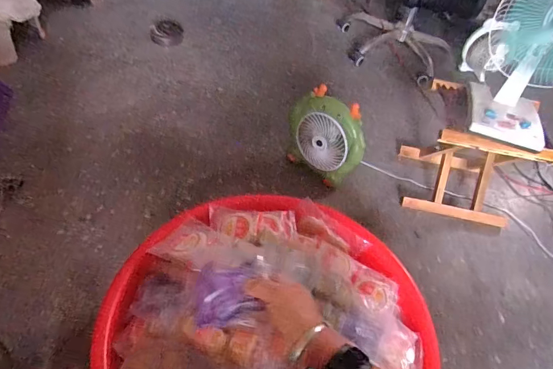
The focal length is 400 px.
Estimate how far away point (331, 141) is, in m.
1.128
